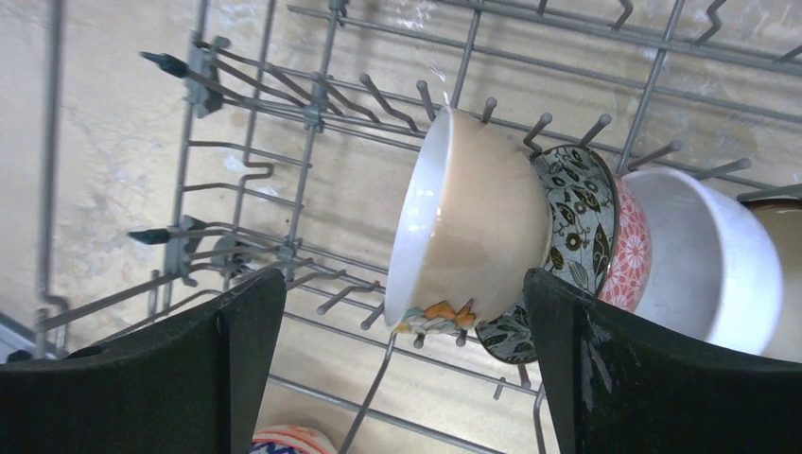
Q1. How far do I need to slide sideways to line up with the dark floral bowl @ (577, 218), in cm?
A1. Right by 7.1 centimetres

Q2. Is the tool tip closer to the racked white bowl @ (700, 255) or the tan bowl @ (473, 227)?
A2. The tan bowl

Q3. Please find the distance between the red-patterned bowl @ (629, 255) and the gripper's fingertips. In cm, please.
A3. 9.3 centimetres

